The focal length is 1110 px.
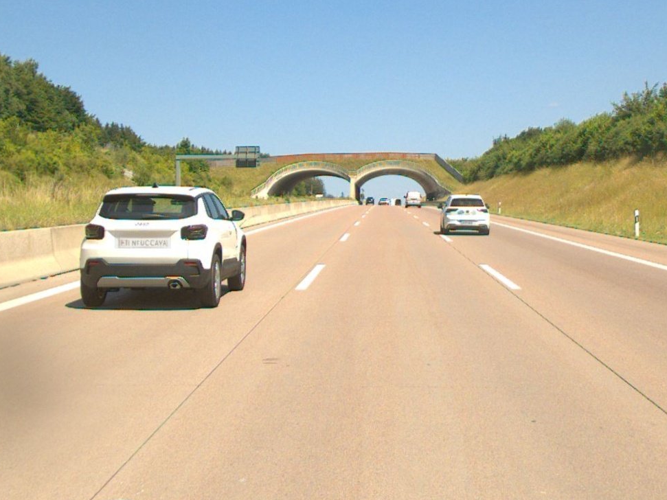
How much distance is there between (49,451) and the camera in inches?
266

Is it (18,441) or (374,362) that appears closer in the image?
(18,441)

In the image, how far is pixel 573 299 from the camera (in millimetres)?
15985

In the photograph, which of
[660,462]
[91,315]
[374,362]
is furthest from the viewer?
[91,315]

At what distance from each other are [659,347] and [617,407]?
3365 millimetres

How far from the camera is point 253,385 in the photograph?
891 cm

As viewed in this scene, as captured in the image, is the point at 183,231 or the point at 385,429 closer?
the point at 385,429

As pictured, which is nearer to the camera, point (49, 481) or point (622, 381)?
point (49, 481)

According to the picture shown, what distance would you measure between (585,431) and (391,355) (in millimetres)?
3512

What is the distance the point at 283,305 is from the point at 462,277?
586cm

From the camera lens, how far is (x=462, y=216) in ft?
129

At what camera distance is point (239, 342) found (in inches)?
452

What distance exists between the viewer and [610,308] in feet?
48.2

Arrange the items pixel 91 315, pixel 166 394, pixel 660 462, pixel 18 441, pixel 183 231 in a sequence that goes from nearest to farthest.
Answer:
pixel 660 462
pixel 18 441
pixel 166 394
pixel 183 231
pixel 91 315

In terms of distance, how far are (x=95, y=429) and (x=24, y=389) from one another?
172cm

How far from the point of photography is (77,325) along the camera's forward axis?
12849 mm

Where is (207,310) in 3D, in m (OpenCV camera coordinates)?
(-1.62, 0.74, 14.57)

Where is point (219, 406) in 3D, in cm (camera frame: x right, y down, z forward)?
(-81, 107, 808)

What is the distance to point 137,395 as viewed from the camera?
855 cm

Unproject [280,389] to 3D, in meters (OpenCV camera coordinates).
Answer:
(-0.40, 1.03, 8.70)

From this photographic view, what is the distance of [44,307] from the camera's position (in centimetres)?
1498

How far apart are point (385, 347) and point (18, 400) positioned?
3.87 m

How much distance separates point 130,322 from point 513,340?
179 inches
